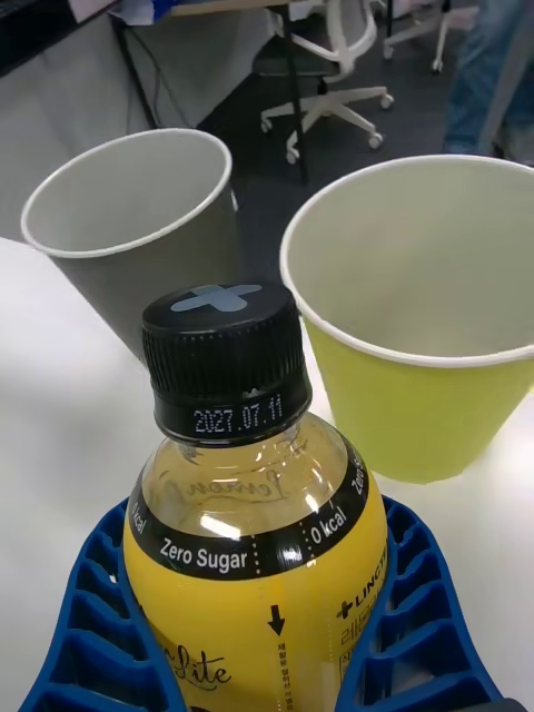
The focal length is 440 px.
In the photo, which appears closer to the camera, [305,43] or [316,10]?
[305,43]

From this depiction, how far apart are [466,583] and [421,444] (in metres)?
0.136

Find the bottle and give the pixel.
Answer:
[250,544]

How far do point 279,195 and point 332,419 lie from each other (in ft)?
5.778

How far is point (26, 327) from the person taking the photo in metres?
0.669

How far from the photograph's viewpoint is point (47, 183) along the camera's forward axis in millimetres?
446

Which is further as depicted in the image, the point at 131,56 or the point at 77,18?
the point at 131,56

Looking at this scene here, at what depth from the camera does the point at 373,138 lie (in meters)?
2.104

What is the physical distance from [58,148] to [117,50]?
21.74 inches

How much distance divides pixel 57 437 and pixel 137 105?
212.4 cm

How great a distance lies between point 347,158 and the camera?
2118mm

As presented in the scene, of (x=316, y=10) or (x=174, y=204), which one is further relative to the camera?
(x=316, y=10)

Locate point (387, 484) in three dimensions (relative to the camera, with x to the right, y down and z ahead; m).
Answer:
(0.122, 0.121, 0.423)

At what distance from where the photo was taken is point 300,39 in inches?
72.43

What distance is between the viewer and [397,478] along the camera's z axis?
41.9cm

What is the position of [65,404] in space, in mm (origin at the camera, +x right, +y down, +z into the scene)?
(-255, 58, 563)

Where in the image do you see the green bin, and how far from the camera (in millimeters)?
(423, 366), 238 millimeters

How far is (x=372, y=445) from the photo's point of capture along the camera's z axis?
376 mm

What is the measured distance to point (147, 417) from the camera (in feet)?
1.725
